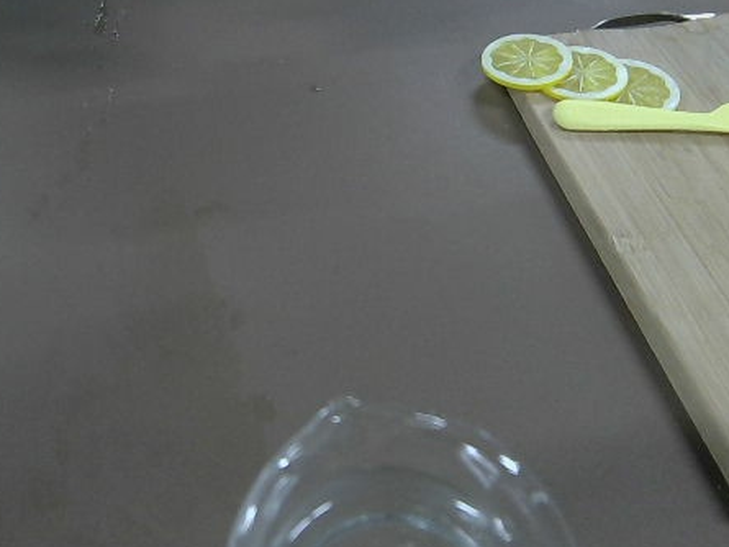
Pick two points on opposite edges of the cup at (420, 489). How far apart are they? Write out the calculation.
Real size: about 12.7 cm
Endpoints: (251, 489), (543, 489)
Size in the image = 543 - 251 = 292 px
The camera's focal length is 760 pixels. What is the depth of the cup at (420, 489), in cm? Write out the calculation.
Distance from the camera = focal length * real size / size in the image = 760 * 12.7 / 292 = 33.1 cm
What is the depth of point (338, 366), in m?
0.374
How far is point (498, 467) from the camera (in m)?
0.337
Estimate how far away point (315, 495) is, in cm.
32.5
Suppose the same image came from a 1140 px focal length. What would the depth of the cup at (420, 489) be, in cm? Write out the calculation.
Distance from the camera = focal length * real size / size in the image = 1140 * 12.7 / 292 = 49.6 cm
